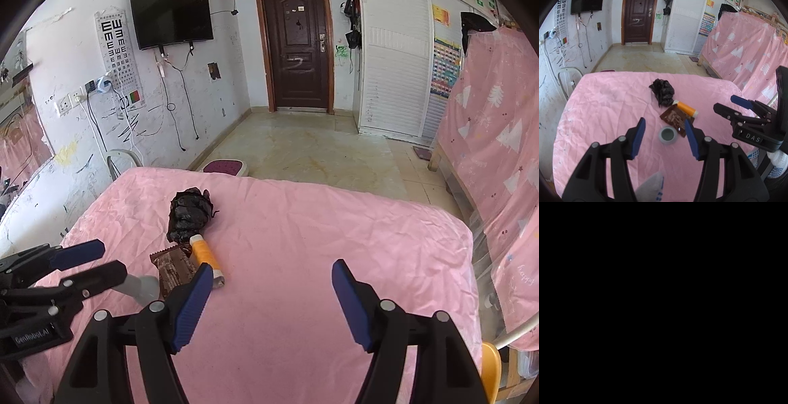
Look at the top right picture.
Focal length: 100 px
Camera distance of the small grey cup @ (x=667, y=135)?

~0.161 metres

Straight-line distance, the orange tube @ (x=686, y=109) to the small grey cup @ (x=667, y=135)?

~0.065 metres

is the crumpled black bag @ (x=662, y=92) closer than 0.26 metres to the camera

yes

